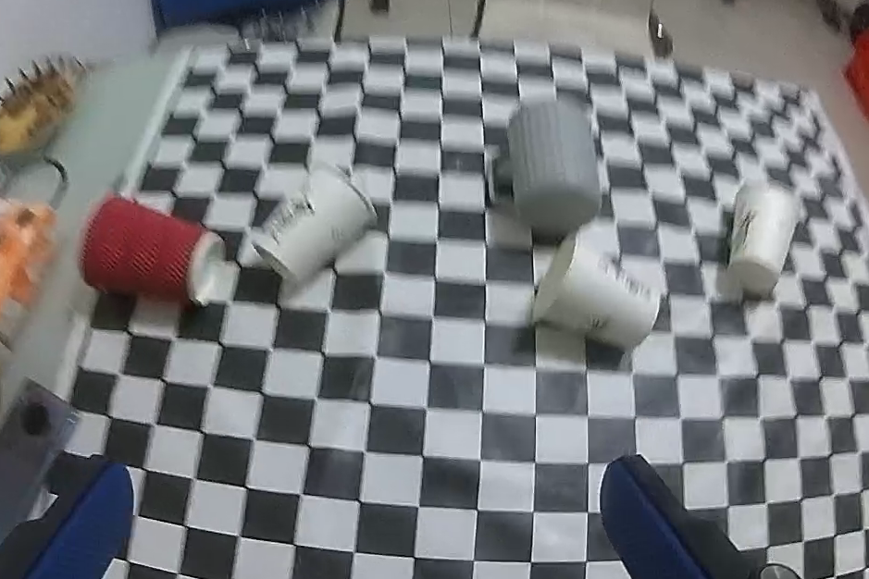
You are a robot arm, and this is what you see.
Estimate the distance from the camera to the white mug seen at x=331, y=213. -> Roughly 0.468 m
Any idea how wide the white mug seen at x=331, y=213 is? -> Roughly 0.064 m
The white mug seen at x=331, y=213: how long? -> Roughly 0.099 m
